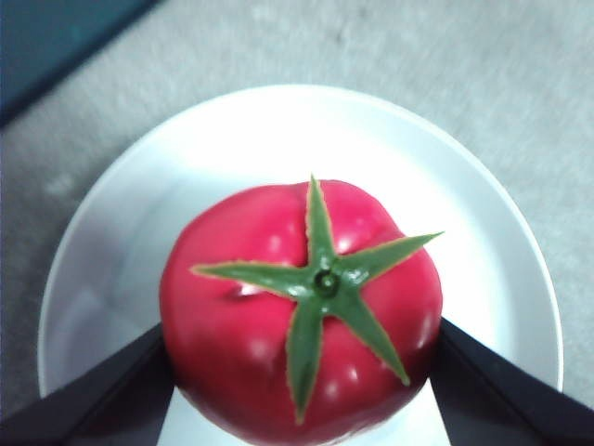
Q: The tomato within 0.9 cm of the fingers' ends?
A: no
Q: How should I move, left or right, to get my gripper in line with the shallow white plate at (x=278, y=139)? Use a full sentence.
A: Aligning the TCP with the shallow white plate requires a shift to the left.
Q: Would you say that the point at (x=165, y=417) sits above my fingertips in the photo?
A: No.
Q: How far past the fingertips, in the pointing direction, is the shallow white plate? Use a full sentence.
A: The forward distance from the fingertips along the gripper's axis to the shallow white plate is 8.4 cm.
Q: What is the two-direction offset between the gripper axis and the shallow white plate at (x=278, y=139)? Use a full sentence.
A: The in-plane displacement from the gripper axis to the shallow white plate at (x=278, y=139) amounts to 1.2 cm left and 4.0 cm up.
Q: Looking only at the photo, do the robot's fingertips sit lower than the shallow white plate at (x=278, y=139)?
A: Yes.
